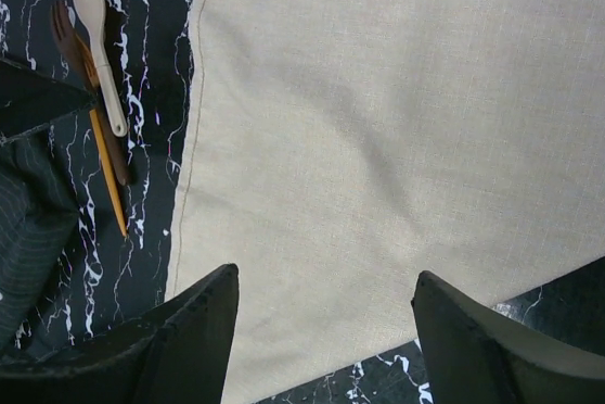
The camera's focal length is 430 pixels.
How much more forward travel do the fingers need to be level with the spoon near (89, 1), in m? approximately 0.286 meters
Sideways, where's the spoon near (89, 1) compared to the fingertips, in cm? left 19.5 centimeters
